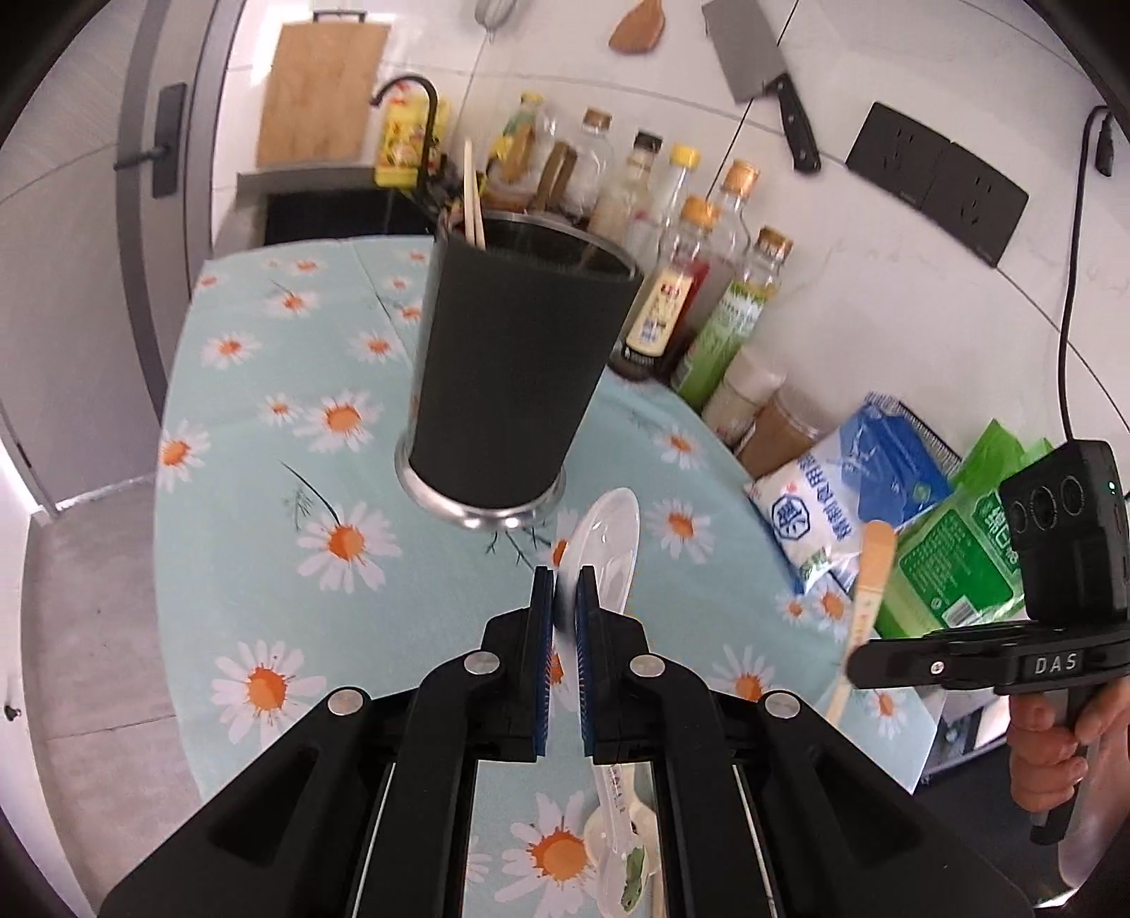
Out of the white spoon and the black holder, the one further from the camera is the black holder.
